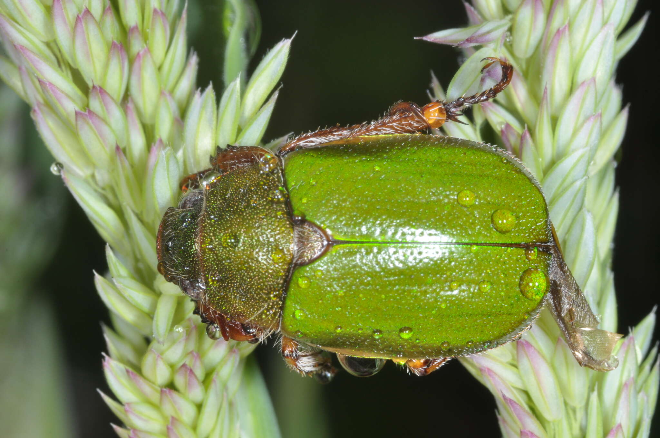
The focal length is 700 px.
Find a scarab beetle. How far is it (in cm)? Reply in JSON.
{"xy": [375, 246], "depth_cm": 2.7}
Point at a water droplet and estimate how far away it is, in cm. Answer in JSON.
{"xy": [360, 365], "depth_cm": 3.0}
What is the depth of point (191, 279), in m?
0.028
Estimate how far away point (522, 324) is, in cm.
2.7
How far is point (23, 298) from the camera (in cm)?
3.2
